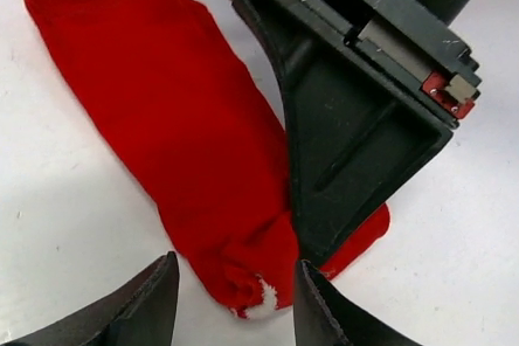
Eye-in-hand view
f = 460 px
Say whether the red fabric seen at column 144, row 56 is less than 5.2 cm from the pincer tips. (yes/no) no
